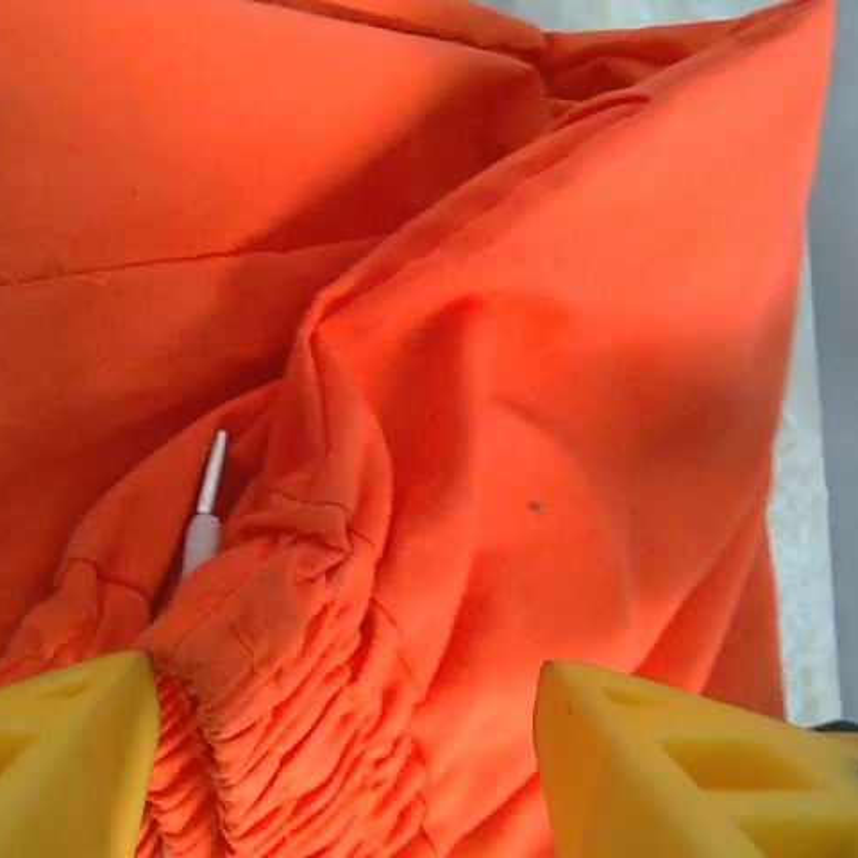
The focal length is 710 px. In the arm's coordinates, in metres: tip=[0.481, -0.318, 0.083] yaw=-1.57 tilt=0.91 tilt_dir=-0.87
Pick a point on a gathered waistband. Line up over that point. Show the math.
Gathered waistband: at (283, 733)
Spot straight below the gripper: (314, 681)
Gap right in the picture ≈ -0.005 m
Gap up in the picture ≈ -0.007 m
Picture right, in the arm's axes = (cos(yaw), sin(yaw)) = (cos(-1.57), sin(-1.57)) = (0.001, -1.000)
Picture up, in the arm's axes = (-sin(yaw), cos(yaw)) = (1.000, 0.001)
Move = gap right * picture right + gap up * picture up = -0.005 * (0.001, -1.000) + (-0.007) * (1.000, 0.001) = (-0.007, 0.005) m
Goal = tip + move = (0.481, -0.318) + (-0.007, 0.005) = (0.474, -0.313) m
Distance to move = sqrt((-0.007)^2 + 0.005^2) = 0.009 m
Lined up before moving (within 0.02 m)? 0.009 < 0.02, so yes
